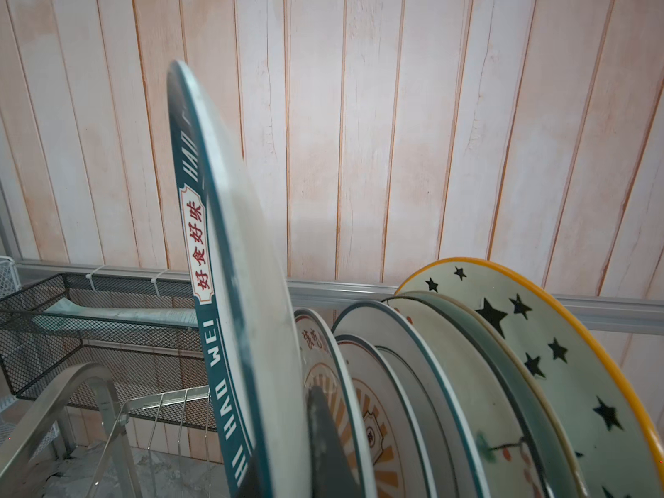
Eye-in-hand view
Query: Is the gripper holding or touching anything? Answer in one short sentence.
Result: A dark tip at the bottom is up against the plates, but it isn't clear whether it is gripping one.
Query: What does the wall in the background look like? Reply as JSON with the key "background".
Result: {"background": "pale wood-look vertical planks"}
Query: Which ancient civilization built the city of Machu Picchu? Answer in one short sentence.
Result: Machu Picchu was built by the Inca.
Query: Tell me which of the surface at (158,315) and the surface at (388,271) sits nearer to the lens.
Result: It looks like the surface at (158,315) is nearer.
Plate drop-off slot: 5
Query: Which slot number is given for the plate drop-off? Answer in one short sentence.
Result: The plate drop-off slot is number 5.
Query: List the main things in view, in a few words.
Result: Upright plates, black mesh basket, metal rack, plank wall
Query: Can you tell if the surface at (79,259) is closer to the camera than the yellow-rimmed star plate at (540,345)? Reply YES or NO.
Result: NO
